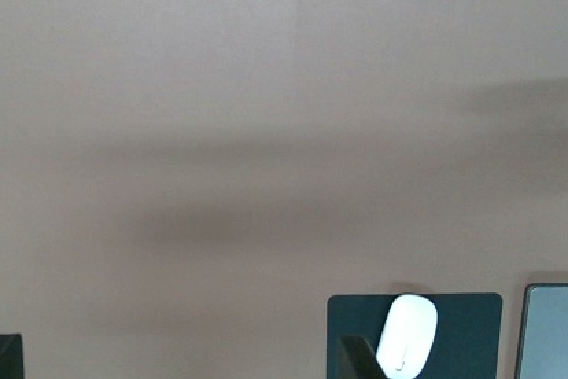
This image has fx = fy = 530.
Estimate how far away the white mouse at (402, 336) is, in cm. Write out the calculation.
Real size ≈ 6.1 cm
Edge pixels: (382, 330), (431, 345)
Size in pixels = √((431 − 382)² + (345 − 330)²) = 51 px
Depth = focal length × real size / size in pixels = 530 × 6.1 / 51 = 63.4 cm
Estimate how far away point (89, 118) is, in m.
0.605
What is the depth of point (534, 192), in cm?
59.8
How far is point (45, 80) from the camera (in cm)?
59.9
